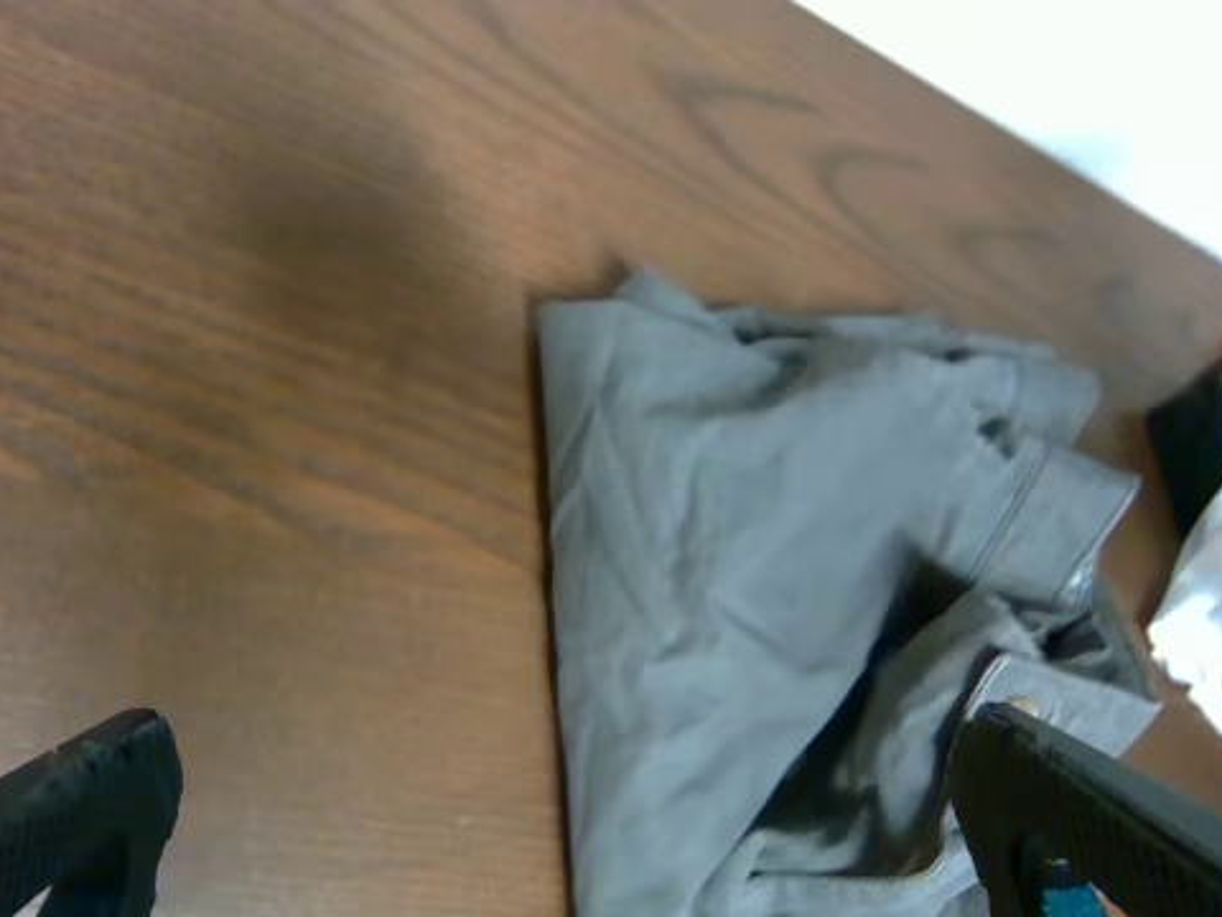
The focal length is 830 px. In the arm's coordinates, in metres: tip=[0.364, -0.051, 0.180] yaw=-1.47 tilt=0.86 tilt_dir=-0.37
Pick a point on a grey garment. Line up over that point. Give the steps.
Grey garment: at (803, 459)
Where the gripper would land: (277, 718)
Offset right in the picture ≈ 0.179 m
Offset up in the picture ≈ 0.098 m
Picture right, in the arm's axes = (cos(yaw), sin(yaw)) = (cos(-1.47), sin(-1.47)) = (0.101, -0.995)
Picture up, in the arm's axes = (-sin(yaw), cos(yaw)) = (0.995, 0.101)
Move = offset right × picture right + offset up × picture up = 0.179 × (0.101, -0.995) + 0.098 × (0.995, 0.101) = (0.116, -0.168) m
Goal = tip + move = (0.364, -0.051) + (0.116, -0.168) = (0.480, -0.219) m
Distance to move = √(0.116² + (-0.168)²) = 0.204 m
Lined up before the move (within 0.02 m)? 0.204 ≥ 0.02, so no
